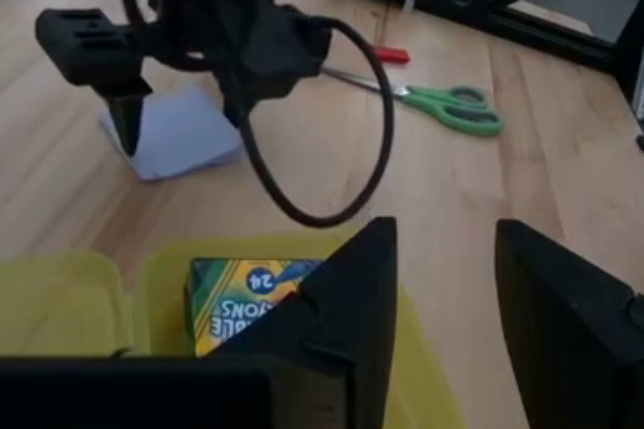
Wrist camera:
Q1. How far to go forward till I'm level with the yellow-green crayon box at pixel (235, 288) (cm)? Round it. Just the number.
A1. 16

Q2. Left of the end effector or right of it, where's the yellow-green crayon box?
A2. left

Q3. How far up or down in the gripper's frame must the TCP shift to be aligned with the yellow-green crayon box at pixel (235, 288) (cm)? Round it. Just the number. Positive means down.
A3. 11

